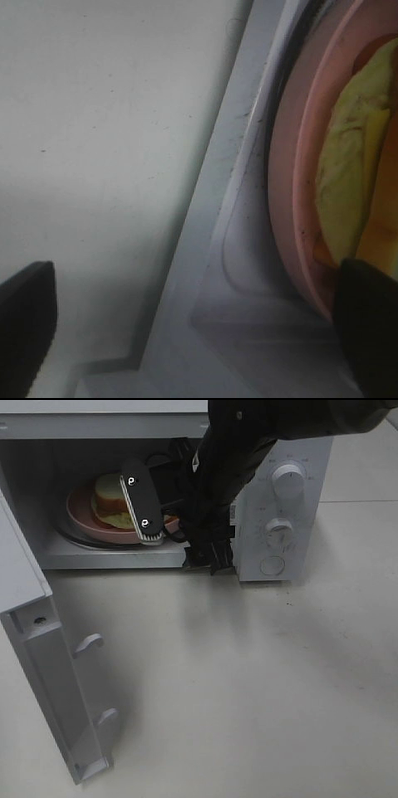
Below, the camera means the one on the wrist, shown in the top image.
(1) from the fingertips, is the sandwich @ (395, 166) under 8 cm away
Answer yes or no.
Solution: no
